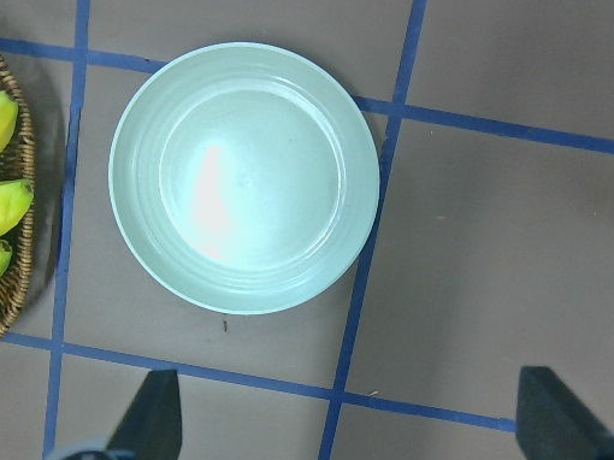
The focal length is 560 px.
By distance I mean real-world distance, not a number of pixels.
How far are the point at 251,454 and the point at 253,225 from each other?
8.02 inches

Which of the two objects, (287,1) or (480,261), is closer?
(287,1)

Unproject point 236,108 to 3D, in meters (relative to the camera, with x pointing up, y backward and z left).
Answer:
(0.089, -0.417, 0.052)

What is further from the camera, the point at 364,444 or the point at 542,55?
the point at 364,444

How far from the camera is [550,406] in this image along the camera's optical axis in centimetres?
12.4

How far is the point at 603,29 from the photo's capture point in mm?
402

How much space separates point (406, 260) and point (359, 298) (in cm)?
4.8

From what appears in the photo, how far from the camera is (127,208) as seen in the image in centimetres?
41.9

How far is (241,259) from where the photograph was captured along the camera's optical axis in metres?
0.438

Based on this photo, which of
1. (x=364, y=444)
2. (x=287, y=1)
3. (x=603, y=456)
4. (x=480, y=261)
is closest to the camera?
(x=603, y=456)

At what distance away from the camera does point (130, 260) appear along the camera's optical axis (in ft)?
1.480

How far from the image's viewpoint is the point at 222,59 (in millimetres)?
397

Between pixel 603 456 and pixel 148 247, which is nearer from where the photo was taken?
pixel 603 456

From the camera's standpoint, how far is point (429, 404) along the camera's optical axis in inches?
18.34

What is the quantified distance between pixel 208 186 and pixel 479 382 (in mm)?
270

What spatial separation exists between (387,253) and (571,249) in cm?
14.2

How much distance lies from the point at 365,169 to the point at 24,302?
29.9cm

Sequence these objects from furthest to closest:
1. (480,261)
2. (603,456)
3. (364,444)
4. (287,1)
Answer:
1. (364,444)
2. (480,261)
3. (287,1)
4. (603,456)

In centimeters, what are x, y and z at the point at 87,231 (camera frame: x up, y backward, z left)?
(-0.2, -44.8, 17.4)

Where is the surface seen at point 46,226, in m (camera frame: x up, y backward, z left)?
(0.002, -0.448, 0.207)

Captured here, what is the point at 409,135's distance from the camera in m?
0.422

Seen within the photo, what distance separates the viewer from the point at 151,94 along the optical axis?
0.401m

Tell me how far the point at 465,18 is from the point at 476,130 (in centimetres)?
7.9
